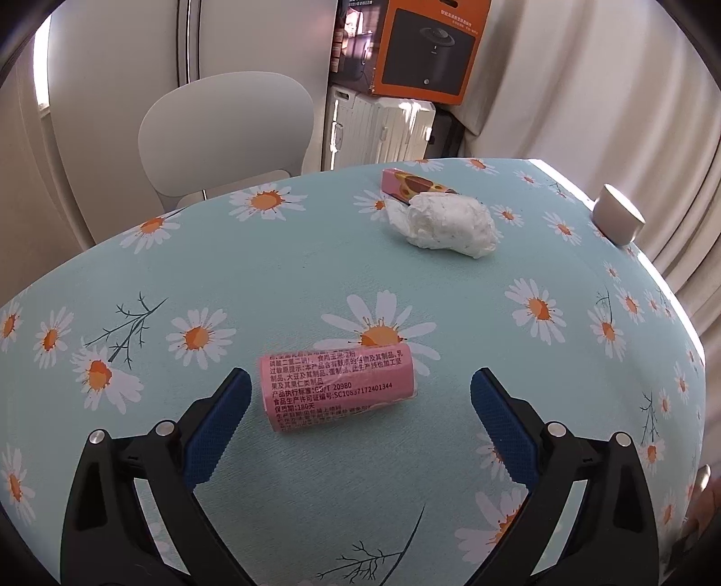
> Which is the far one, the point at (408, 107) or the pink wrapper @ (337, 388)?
The point at (408, 107)
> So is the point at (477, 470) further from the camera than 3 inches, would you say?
Yep
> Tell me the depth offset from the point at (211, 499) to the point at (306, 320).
About 2.7 inches
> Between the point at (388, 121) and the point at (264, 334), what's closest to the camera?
The point at (264, 334)
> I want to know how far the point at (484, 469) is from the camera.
About 4.3 inches
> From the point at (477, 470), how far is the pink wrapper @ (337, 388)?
About 3.4 inches
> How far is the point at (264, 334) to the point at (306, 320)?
About 1.0 inches
